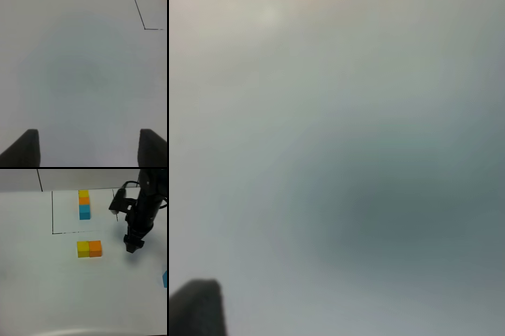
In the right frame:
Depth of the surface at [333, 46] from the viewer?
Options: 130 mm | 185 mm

185 mm

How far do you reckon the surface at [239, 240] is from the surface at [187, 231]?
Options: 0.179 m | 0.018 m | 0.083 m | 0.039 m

0.018 m

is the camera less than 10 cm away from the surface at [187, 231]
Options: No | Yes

No

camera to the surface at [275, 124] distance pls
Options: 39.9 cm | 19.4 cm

19.4 cm

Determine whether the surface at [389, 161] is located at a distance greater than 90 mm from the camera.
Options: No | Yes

Yes

